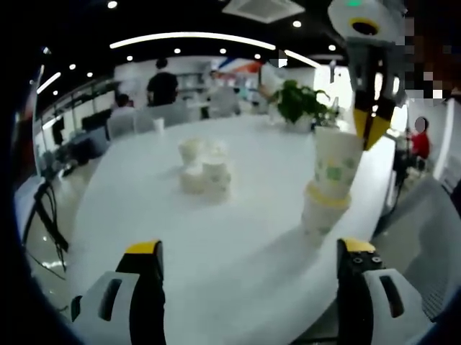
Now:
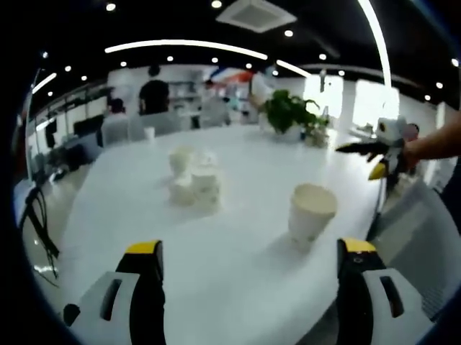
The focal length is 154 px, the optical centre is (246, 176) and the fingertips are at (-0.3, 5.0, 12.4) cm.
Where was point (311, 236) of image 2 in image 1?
[326, 229]
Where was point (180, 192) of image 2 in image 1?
[190, 182]
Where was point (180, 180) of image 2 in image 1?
[190, 169]
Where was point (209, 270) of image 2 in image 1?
[217, 262]
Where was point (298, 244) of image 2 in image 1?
[310, 238]
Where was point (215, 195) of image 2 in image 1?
[225, 185]
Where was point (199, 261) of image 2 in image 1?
[207, 253]
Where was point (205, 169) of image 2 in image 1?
[216, 159]
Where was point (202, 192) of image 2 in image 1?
[213, 182]
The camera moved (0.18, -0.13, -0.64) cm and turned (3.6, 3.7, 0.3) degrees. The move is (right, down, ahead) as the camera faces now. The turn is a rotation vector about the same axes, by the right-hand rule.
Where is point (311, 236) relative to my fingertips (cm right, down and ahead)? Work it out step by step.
In image 1: (326, 229)
Lens distortion: too large to triangulate
Estimated depth ≈ 19.9 cm
Right of the camera ≈ 9.6 cm
Down from the camera ≈ 8.8 cm
Offset = (right, down, depth) - fingertips = (9.6, 8.8, 19.9) - (-0.3, 5.0, 12.4) = (9.9, 3.8, 7.5) cm
Between the fingers? no
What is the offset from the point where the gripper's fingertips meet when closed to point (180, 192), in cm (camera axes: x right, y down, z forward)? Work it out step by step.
In image 1: (190, 182)
Lens distortion: small
Without the rotation = (190, 182) rotated by (-3.6, -3.7, -0.3) degrees = (178, 192)
Shift in x = 178 - 180 = -2 px, too small to triangulate
Estimated depth ≈ 30.1 cm
Right of the camera ≈ -13.8 cm
Down from the camera ≈ 3.5 cm
Offset = (right, down, depth) - fingertips = (-13.8, 3.5, 30.1) - (-0.3, 5.0, 12.4) = (-13.5, -1.5, 17.7) cm
Between the fingers? no
